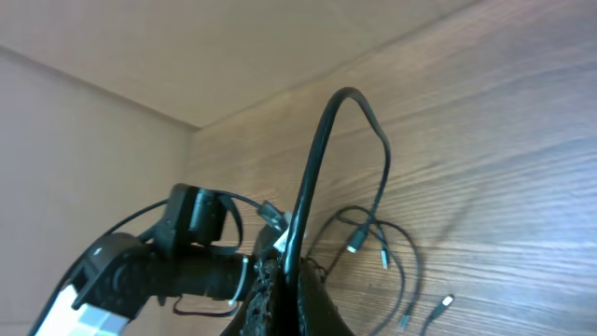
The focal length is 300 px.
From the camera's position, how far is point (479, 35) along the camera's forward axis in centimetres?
46.4

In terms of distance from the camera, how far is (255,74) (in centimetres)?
72.3

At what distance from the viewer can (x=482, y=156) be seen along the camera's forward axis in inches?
16.57

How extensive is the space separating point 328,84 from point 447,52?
0.819 feet

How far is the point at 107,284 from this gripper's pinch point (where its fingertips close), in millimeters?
270

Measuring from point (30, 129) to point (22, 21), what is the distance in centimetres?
29.6

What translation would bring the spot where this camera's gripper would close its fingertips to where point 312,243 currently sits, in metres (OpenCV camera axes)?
(0.032, 0.116, 0.500)

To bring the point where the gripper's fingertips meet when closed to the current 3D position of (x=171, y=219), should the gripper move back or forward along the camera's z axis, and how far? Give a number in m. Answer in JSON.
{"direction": "forward", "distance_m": 0.242}

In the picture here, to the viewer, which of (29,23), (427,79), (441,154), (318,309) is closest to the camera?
(318,309)

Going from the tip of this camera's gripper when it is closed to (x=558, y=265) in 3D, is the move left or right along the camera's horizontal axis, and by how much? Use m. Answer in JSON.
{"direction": "right", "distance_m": 0.297}

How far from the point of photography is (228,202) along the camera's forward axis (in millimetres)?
364

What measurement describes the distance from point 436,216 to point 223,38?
515mm

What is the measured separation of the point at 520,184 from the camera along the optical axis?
38.3cm

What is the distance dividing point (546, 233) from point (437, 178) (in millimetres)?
145

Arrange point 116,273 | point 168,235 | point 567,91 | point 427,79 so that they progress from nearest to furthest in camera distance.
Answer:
point 116,273 < point 168,235 < point 567,91 < point 427,79

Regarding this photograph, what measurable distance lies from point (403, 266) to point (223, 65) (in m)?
0.564

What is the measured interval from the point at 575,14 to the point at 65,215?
1118mm

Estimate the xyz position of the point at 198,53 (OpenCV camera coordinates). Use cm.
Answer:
(-21.7, -25.0, 66.8)

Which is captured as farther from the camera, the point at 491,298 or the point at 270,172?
the point at 270,172

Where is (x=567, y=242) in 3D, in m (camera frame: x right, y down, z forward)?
(0.307, 0.086, 0.339)

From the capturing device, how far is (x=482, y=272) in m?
0.388

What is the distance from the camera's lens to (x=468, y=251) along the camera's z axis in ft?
1.327

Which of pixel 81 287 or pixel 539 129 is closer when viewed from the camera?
pixel 81 287

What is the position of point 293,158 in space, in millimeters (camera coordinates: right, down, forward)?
(-6, -19, 693)

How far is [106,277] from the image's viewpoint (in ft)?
0.933

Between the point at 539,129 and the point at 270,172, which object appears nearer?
the point at 539,129

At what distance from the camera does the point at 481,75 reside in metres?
0.448
